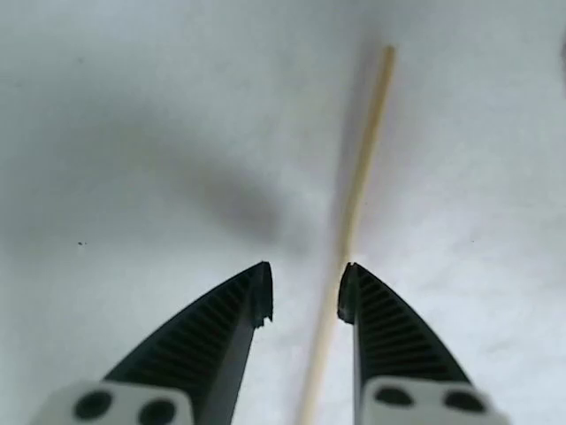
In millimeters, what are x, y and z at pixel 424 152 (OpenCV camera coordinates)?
(43, -19, 129)

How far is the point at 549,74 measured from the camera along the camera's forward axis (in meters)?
0.124

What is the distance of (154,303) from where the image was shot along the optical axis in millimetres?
138

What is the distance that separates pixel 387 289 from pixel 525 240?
0.200ft

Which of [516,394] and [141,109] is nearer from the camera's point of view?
[141,109]

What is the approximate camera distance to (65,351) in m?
0.141

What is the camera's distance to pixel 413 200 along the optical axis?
0.133 m

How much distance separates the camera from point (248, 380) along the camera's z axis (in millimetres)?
148

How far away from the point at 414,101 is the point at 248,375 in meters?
0.112

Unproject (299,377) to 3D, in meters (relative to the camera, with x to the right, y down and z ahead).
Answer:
(0.003, 0.062, 0.149)

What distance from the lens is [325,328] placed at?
0.473ft

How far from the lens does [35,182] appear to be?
0.409 ft

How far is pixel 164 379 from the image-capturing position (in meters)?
0.082

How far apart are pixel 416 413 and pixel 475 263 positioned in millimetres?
84

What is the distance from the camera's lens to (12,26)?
11.2 cm

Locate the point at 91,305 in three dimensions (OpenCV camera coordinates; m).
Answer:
(-0.068, 0.032, 0.137)

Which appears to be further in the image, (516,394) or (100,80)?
(516,394)

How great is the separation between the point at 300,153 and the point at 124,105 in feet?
0.181

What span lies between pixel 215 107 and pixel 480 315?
118 mm

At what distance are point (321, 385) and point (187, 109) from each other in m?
0.110
